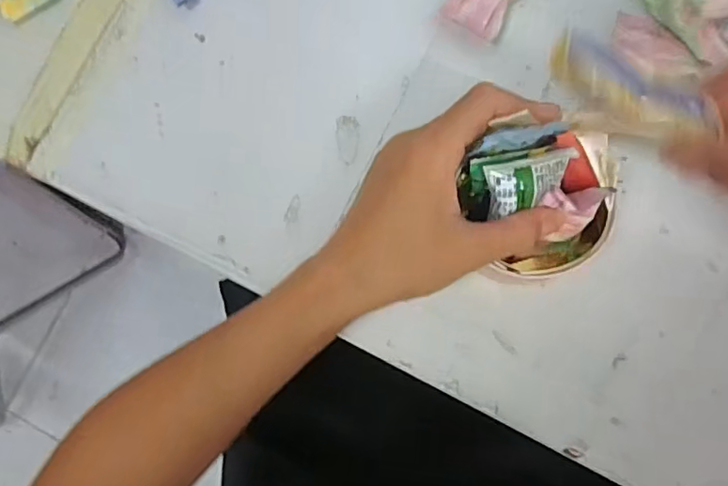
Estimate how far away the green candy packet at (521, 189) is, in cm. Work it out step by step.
Edges: (469, 170), (577, 153)
Physical size ≈ 5.3 cm
Size in pixels = √((577 − 469)² + (170 − 153)²) = 109 px
Focal length ≈ 570 px
Depth = focal length × physical size / size in pixels = 570 × 5.3 / 109 = 27.7 cm
